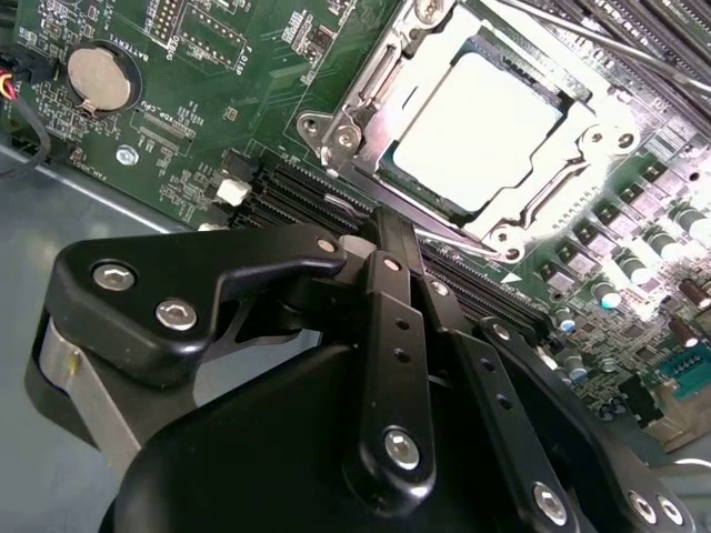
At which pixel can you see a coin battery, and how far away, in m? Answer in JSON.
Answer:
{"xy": [101, 76], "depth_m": 0.141}

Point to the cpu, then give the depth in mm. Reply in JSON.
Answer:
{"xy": [479, 129], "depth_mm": 143}

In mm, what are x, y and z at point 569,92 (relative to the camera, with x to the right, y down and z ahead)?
(69, -55, 140)

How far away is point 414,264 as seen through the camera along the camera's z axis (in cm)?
13.0

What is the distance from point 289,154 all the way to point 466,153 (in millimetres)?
62

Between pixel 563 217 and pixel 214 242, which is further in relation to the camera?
pixel 563 217

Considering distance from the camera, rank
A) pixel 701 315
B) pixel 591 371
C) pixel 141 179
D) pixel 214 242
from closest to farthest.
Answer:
1. pixel 214 242
2. pixel 141 179
3. pixel 701 315
4. pixel 591 371

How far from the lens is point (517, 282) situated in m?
0.186

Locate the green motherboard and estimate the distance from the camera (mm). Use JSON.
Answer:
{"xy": [210, 146], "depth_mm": 159}

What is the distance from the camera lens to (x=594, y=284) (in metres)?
0.184

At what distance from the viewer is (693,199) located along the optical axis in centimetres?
16.2

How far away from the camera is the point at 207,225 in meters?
0.157

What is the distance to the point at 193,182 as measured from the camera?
167 mm

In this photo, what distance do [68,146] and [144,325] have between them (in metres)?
0.130

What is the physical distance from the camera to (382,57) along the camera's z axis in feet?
0.444

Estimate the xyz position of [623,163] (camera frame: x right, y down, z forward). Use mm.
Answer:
(96, -36, 156)

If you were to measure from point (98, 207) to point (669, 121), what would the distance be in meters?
0.204

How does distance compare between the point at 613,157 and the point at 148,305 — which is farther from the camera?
the point at 613,157

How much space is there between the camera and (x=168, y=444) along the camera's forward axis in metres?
0.056

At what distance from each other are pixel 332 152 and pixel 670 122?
11.5 cm
